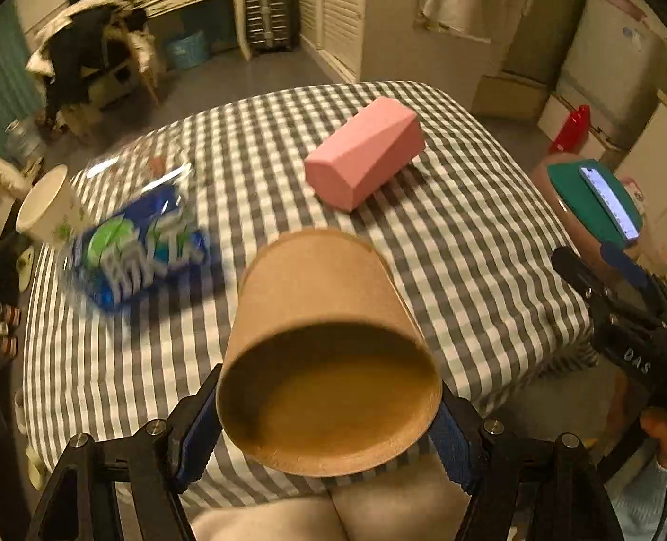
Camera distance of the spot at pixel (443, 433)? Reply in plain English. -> 0.080 meters.
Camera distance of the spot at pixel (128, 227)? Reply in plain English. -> 0.150 meters.
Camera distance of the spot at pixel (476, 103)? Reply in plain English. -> 1.172 meters.
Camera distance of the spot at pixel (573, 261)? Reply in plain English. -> 0.135 meters.
